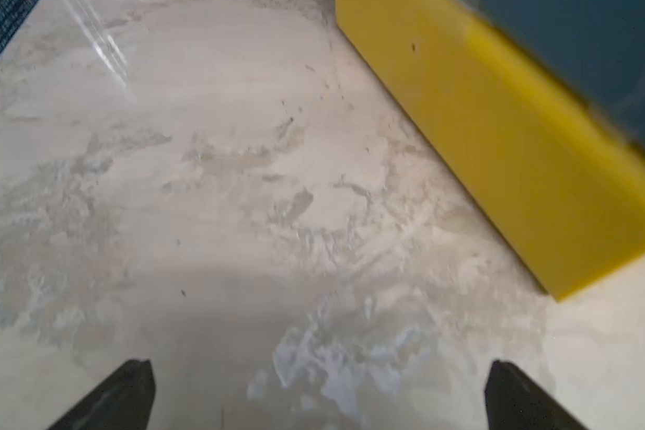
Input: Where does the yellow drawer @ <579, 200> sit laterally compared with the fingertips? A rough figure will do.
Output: Roughly 8cm right.
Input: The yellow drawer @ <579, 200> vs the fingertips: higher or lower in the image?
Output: In the image, the yellow drawer @ <579, 200> appears higher than the fingertips.
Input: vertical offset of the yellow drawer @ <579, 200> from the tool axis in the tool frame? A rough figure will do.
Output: You'd move 3cm up.
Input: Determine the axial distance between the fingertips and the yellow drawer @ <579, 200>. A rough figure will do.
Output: That'd be 3cm.
